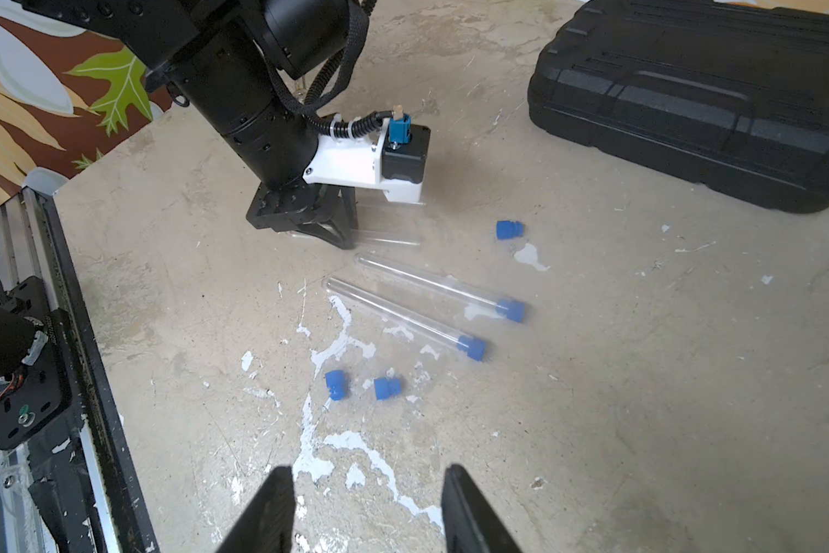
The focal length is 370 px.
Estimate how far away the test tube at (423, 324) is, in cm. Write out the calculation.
Real size ≈ 16.0 cm
Edges: (326, 280), (483, 352)
Size in pixels = √((483 − 326)² + (352 − 280)²) = 173 px
Depth = focal length × real size ÷ size in pixels = 370 × 16.0 ÷ 173 = 34.2 cm
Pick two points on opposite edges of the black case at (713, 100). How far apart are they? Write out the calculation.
Real size ≈ 14.9 cm
Edges: (701, 182), (728, 4)
Size in pixels = √((728 − 701)² + (182 − 4)²) = 180 px
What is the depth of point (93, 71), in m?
0.557
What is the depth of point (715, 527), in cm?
21.9
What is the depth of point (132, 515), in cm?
31.3
